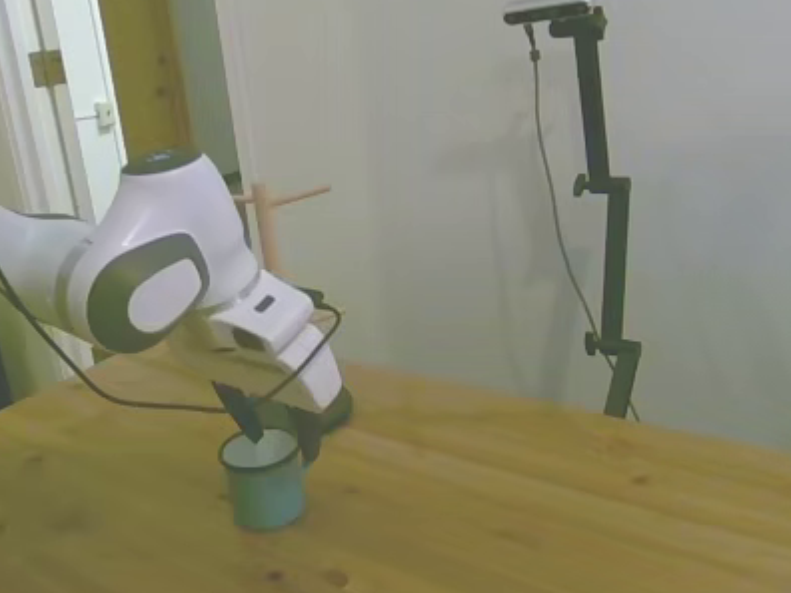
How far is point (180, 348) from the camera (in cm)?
80.3
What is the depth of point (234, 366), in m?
0.756
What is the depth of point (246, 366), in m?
0.742
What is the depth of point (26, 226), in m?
0.670
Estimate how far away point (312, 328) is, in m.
0.701
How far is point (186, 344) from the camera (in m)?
0.794
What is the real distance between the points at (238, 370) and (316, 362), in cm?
9.7
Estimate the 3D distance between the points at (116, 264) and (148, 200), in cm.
6.1
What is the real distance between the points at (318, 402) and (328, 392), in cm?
1.4
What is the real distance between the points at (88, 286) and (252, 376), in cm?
21.1
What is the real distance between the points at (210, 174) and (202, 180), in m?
0.011
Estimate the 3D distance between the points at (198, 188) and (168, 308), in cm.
10.1
